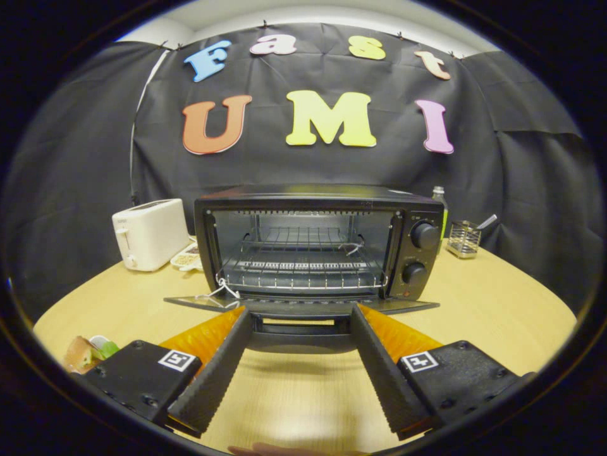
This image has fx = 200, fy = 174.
Operator: Which is farther out, the point at x=362, y=144 or the white toaster located at x=151, y=233?
Robot: point at x=362, y=144
Operator: depth of the point at x=145, y=168
Give it in millimeters. Digits only.
Robot: 731
Operator: Depth ordering question: the point at x=224, y=109 in front of the point at x=155, y=214 relative to the camera?
Robot: no
